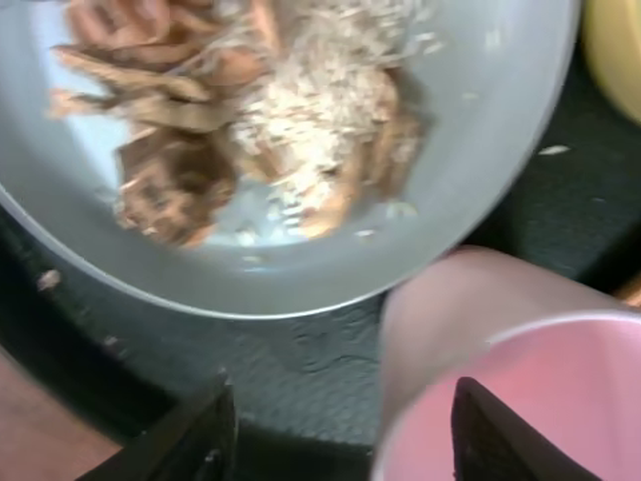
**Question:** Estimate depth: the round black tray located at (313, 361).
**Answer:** It's roughly 17.7 centimeters from the lens.

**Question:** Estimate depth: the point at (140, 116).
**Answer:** It's roughly 12.7 centimeters from the lens.

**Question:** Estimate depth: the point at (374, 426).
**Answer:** It's roughly 18.4 centimeters from the lens.

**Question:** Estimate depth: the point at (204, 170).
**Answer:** It's roughly 13.3 centimeters from the lens.

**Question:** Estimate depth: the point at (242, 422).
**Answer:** It's roughly 18.6 centimeters from the lens.

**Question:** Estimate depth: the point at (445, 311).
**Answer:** It's roughly 10.7 centimeters from the lens.

